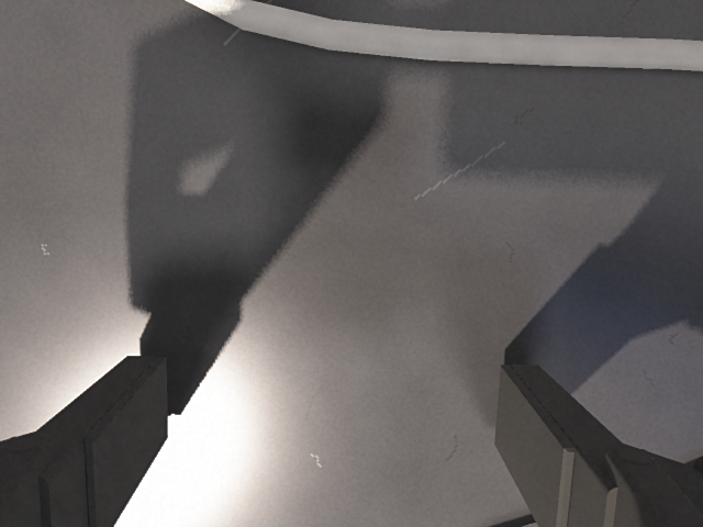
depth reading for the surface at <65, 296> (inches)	5.4
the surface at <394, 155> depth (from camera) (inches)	5.2
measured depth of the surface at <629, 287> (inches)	5.4
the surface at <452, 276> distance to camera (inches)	5.4
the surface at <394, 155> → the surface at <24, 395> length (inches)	4.1
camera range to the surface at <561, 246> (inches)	5.4
